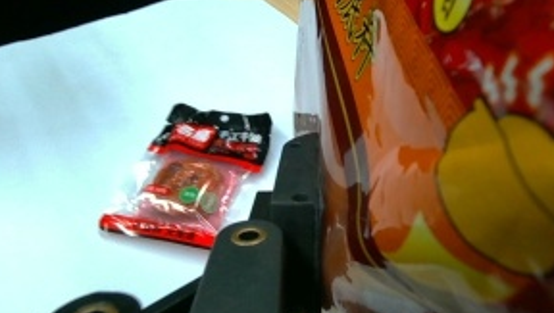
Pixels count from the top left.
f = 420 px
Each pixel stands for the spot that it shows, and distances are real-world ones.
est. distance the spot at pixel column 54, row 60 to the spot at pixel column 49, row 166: 0.183 metres
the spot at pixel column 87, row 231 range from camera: 0.378 metres
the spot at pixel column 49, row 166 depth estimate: 0.430 metres
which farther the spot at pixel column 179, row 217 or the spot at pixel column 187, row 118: the spot at pixel column 187, row 118
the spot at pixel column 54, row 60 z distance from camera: 0.548 metres
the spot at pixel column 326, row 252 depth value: 0.088 metres
